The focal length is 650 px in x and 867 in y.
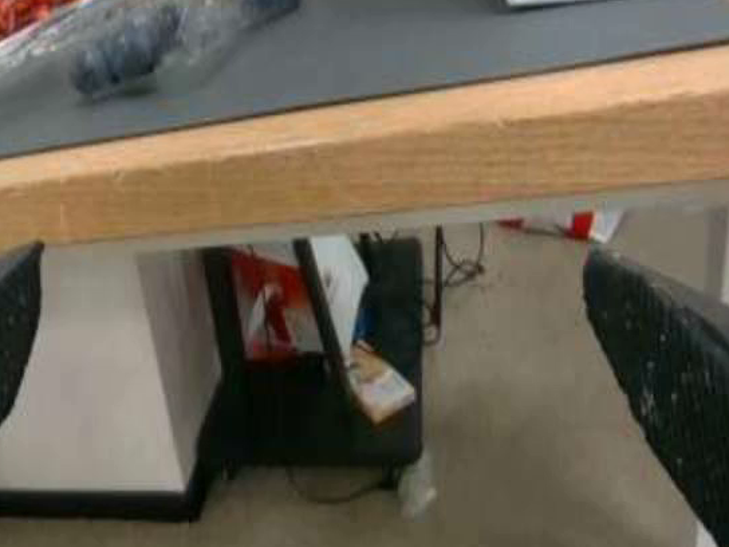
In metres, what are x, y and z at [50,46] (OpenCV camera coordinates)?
(-0.161, -0.088, 0.311)

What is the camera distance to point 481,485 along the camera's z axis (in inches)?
49.12

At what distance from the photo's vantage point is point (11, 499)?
1267 mm

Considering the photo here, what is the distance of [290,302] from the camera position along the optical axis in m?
1.404

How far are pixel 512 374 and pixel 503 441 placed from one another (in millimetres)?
180

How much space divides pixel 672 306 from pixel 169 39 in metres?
0.262

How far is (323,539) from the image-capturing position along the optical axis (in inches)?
46.38

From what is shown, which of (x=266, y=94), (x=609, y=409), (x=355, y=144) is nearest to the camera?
(x=355, y=144)

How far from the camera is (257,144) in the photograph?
219mm

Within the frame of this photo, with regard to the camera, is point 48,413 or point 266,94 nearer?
point 266,94

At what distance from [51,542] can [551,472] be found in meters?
0.959

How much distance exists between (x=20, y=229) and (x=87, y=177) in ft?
0.116

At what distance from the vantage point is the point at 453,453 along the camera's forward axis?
131.1 centimetres

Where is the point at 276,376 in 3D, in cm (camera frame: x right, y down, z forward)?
(-19.6, 16.9, 143.1)

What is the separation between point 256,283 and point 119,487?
419mm

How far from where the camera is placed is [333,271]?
1.304m

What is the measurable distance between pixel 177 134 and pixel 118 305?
0.927 meters

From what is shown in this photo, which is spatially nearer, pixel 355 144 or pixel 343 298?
pixel 355 144

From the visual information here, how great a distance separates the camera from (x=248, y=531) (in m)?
1.201

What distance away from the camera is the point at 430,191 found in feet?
0.697

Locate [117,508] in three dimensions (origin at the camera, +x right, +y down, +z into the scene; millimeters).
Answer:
(-489, 352, 1244)

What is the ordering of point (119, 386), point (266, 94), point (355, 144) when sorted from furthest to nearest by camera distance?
point (119, 386) > point (266, 94) > point (355, 144)

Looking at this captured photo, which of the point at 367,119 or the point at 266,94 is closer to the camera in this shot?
the point at 367,119
